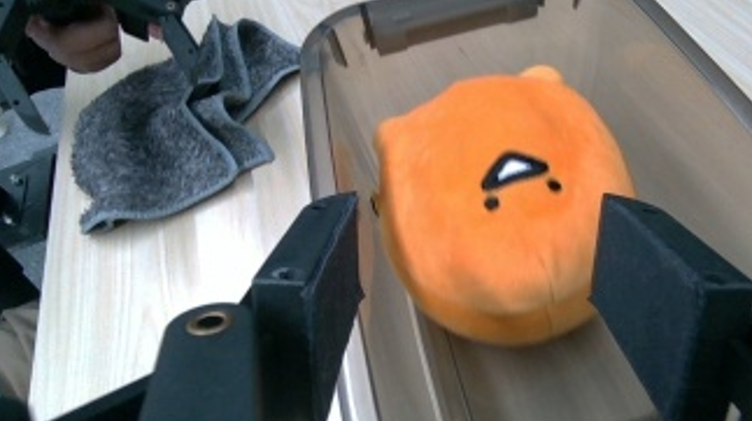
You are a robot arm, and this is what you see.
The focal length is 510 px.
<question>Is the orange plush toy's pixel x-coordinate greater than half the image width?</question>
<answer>Yes.</answer>
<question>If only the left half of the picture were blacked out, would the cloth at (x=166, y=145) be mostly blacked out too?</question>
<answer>Yes.</answer>
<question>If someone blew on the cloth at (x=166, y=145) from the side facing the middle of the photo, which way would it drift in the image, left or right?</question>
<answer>Left.</answer>
